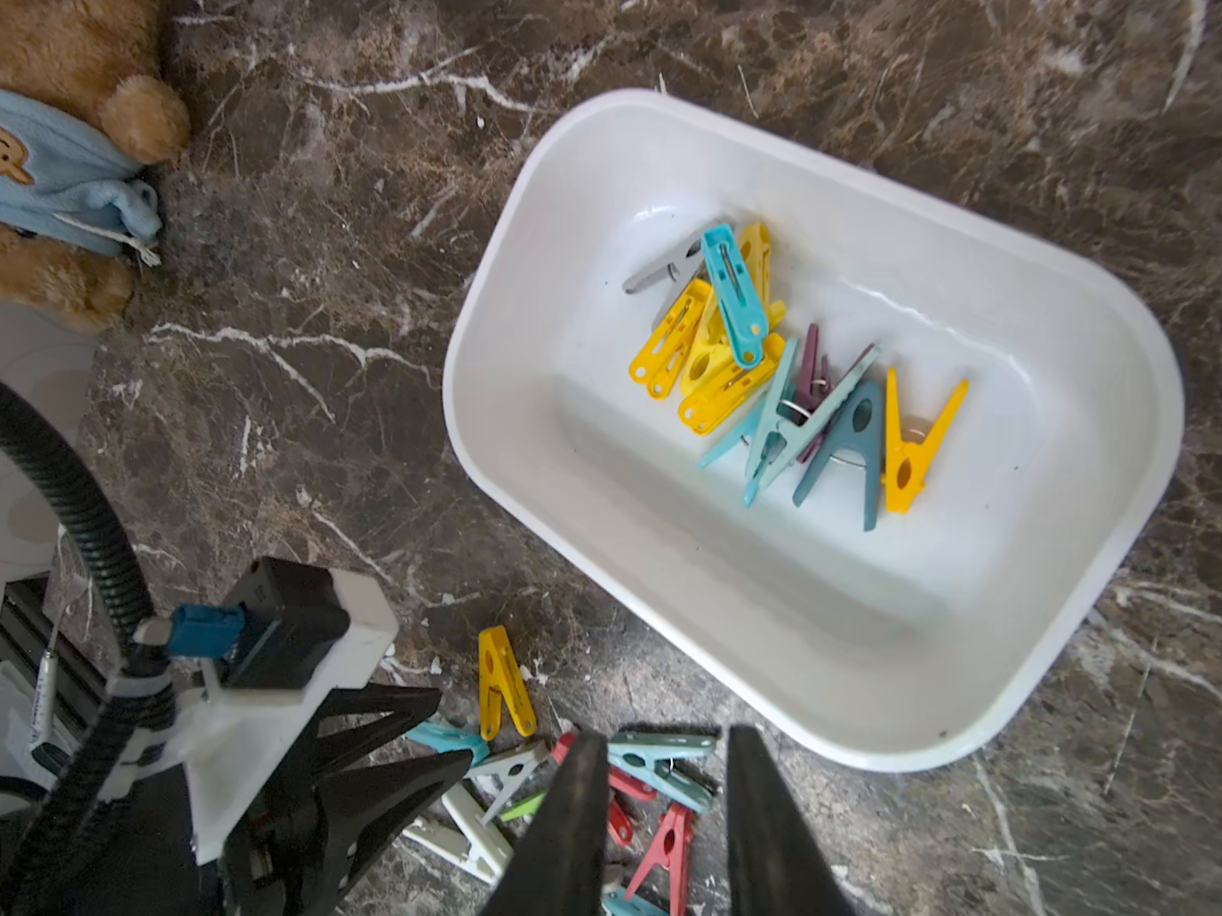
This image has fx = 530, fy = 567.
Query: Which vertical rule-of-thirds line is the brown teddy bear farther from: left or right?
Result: Right
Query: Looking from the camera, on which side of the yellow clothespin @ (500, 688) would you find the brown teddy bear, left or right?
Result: Left
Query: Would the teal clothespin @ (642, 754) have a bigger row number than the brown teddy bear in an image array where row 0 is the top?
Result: Yes
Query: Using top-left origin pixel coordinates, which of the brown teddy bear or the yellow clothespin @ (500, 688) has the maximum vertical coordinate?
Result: The yellow clothespin
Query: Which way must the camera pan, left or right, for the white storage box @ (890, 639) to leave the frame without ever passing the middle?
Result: Left
